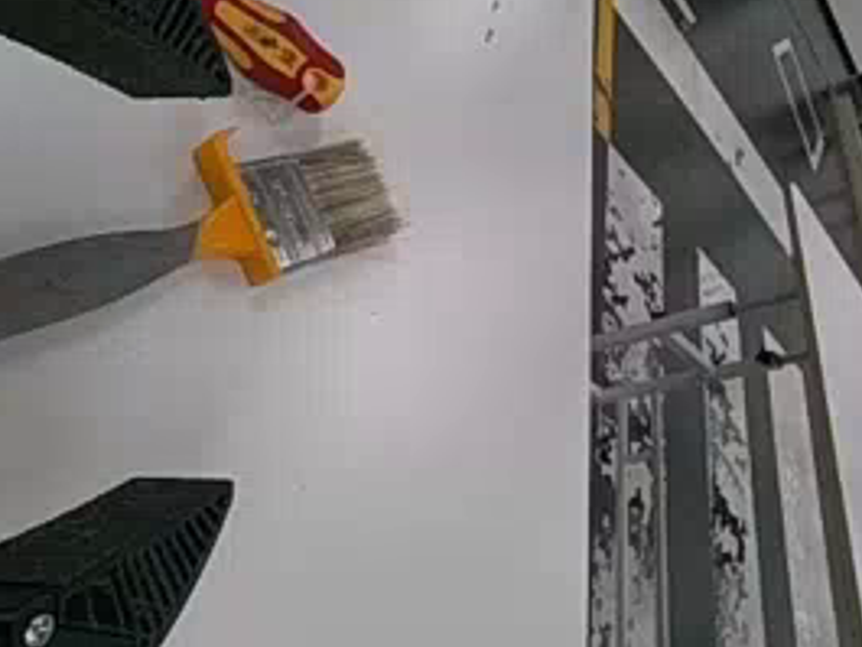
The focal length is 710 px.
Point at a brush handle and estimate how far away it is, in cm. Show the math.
Pixel: (50, 284)
Edges: (36, 252), (57, 321)
Span in pixels = sqrt((57 - 36)^2 + (321 - 252)^2) = 72 px
Actual span: about 2.3 cm
Depth = focal length * actual span / span in pixels = 710 * 2.3 / 72 = 22.7 cm
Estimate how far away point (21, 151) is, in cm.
23.8
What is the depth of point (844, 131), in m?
7.531
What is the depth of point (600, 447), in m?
1.938
